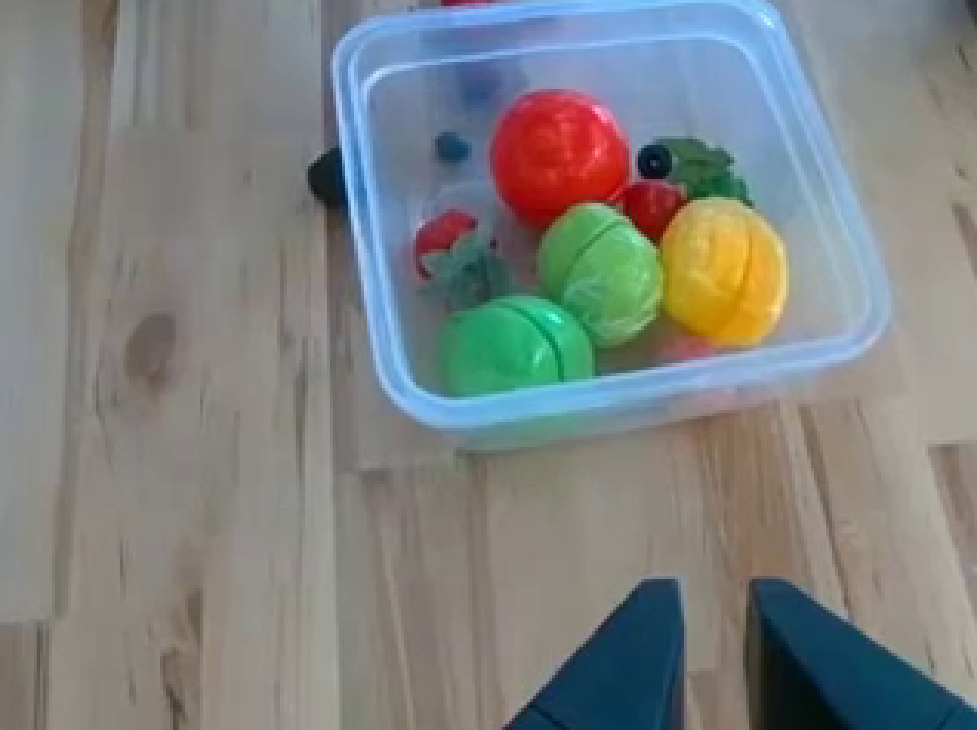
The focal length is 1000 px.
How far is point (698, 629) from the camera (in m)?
0.364
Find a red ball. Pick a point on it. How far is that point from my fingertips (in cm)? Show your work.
Where the fingertips would meet: at (714, 619), depth ≈ 10.9 cm
Red ball: at (556, 149), depth ≈ 38.3 cm
Forward = object depth - fingertip depth = 38.3 - 10.9 = 27.4 cm
Right of the fingertips ≈ -3.4 cm
Down from the fingertips ≈ -13.4 cm
Total distance = √(forward² + right² + down²) = √(27.4² + (-3.4)² + (-13.4)²) = 30.7 cm
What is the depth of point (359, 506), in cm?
37.5
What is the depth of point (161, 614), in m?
0.350
